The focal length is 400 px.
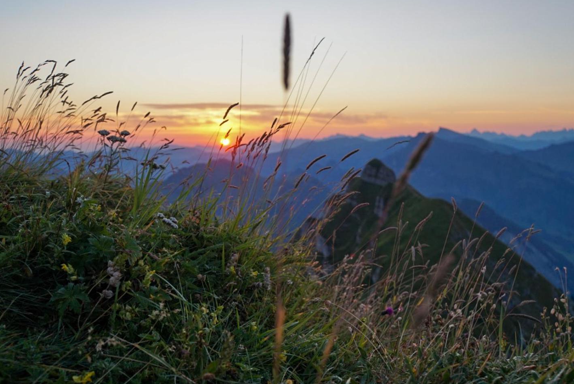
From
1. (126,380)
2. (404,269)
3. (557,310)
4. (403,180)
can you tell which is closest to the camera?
(403,180)

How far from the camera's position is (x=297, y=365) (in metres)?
2.70

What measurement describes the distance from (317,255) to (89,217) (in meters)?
2.72

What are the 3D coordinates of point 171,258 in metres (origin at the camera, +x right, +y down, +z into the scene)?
(-0.84, 0.48, 2.96)

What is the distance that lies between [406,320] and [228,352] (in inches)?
82.6

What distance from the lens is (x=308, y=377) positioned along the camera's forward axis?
2.74m

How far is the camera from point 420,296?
4.12 meters

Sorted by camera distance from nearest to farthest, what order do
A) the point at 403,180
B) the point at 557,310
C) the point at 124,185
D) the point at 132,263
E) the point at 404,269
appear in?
1. the point at 403,180
2. the point at 132,263
3. the point at 557,310
4. the point at 404,269
5. the point at 124,185

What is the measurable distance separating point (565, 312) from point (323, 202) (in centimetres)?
243

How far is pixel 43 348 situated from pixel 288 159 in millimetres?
2306

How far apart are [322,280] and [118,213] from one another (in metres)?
2.55

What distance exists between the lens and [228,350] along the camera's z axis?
2078 mm

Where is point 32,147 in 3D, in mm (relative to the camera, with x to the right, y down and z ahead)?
(-2913, -509, 4698)

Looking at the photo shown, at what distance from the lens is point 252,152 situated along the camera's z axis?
14.0ft

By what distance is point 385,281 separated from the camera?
4293mm

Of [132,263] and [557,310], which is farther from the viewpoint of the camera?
[557,310]

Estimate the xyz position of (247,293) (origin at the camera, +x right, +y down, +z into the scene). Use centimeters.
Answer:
(-33, 84, 333)

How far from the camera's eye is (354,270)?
422cm

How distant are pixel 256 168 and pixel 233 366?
238 centimetres

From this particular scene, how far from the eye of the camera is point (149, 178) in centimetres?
373

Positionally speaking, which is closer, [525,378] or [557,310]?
[525,378]

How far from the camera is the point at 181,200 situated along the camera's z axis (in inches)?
171
